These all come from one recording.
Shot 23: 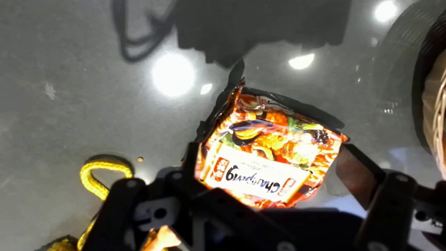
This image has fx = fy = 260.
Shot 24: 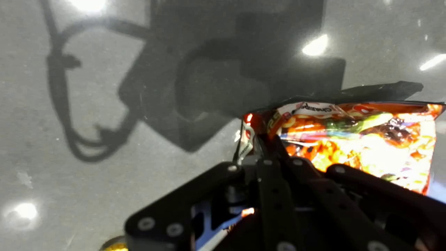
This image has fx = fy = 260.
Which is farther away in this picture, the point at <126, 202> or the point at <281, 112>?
It would be the point at <126, 202>.

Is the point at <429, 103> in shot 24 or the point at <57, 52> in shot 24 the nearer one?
The point at <57, 52> in shot 24, by the look of it.

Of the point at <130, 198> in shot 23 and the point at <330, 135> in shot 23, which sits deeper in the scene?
I think the point at <330, 135> in shot 23.

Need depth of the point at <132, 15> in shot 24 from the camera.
Roughly 16.5 cm.

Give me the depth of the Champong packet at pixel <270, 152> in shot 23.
27.7 cm or so.

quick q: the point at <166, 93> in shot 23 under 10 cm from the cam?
no

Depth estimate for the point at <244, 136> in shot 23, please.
Its depth is about 26.2 cm.

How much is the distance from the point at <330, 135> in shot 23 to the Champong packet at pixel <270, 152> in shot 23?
It's about 6.8 cm.

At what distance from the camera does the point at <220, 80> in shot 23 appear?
Maybe 27.8 cm.

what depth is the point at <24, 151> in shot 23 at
The point at <24, 151> in shot 23 sits about 29.4 cm away.

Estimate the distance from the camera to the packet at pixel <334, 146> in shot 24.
Somewhere near 18.0 cm.

